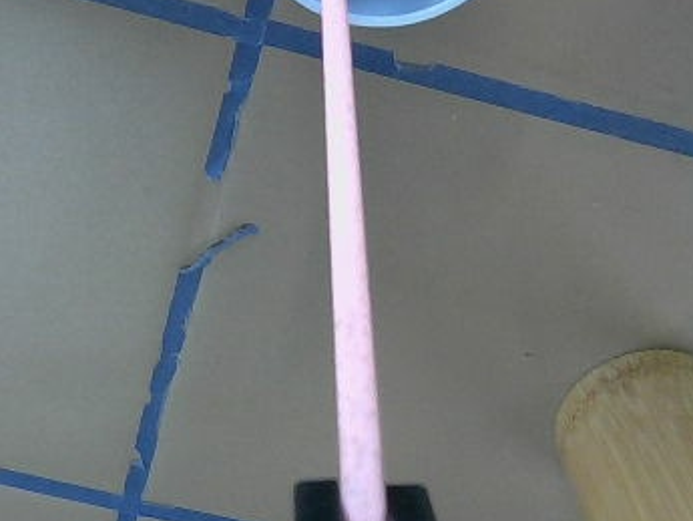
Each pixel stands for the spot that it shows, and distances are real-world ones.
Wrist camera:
### I'd like to know the distance between the spot at pixel x=463, y=41 and the spot at pixel x=225, y=443. No need to be exact. Spell it out.
eight inches

### How far back from the lens is the spot at pixel x=463, y=503? No need to be exact. Spell it out.
eighteen inches

### what is distance of the spot at pixel x=685, y=266 to the camera
No need to be exact. Spell it out.
sixteen inches

### What is the distance between the camera and the spot at pixel x=412, y=190? No need to be exact. Spell it out.
fifteen inches

### closer to camera: the spot at pixel x=456, y=93 or the spot at pixel x=225, y=443?
the spot at pixel x=456, y=93

